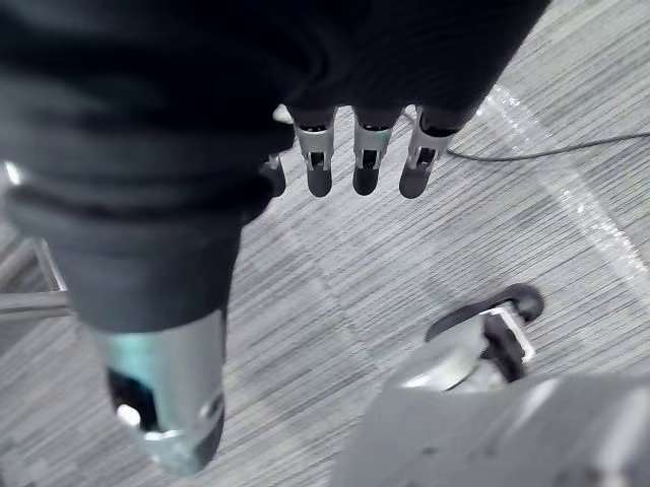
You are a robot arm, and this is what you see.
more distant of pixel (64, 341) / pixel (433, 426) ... pixel (64, 341)
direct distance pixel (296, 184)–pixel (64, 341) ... 59 cm
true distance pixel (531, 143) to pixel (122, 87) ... 59 cm
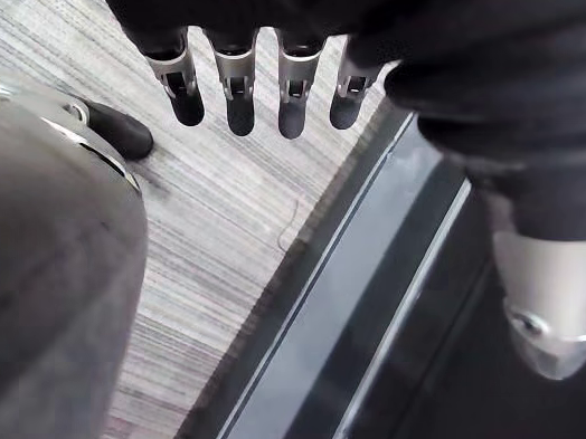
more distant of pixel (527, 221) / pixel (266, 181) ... pixel (266, 181)
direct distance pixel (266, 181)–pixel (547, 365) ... 56 cm
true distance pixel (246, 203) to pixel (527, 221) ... 57 cm
